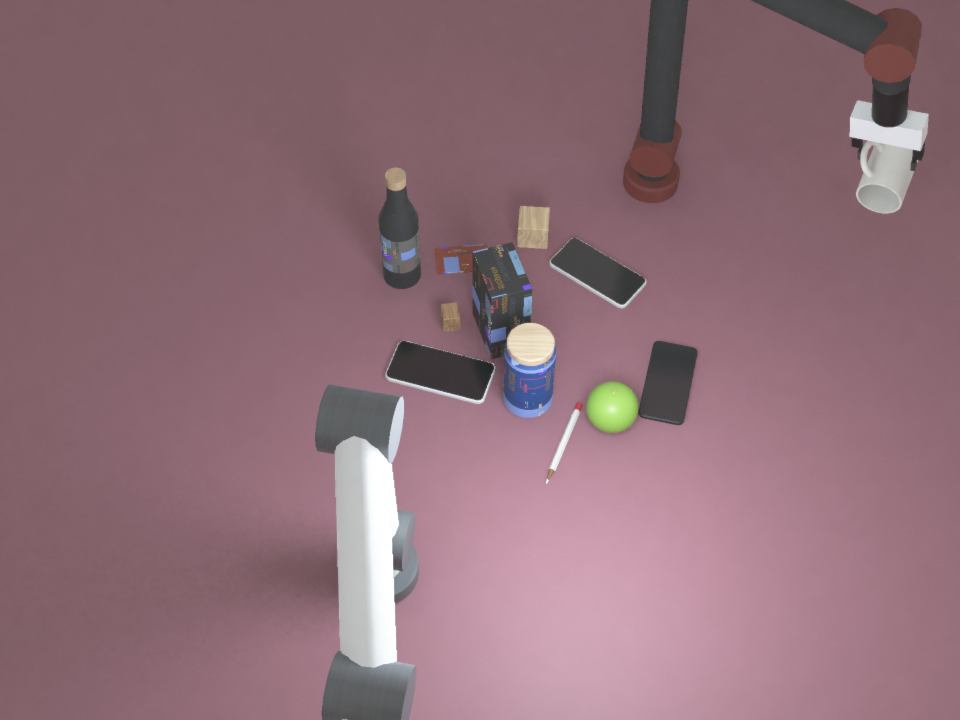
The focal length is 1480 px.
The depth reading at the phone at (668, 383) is two hundred twenty-one centimetres.
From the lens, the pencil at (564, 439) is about two hundred fifteen centimetres away.
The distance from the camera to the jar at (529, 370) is two hundred eight centimetres.
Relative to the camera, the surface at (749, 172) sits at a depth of two hundred forty-seven centimetres.
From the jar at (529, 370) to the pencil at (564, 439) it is fourteen centimetres.
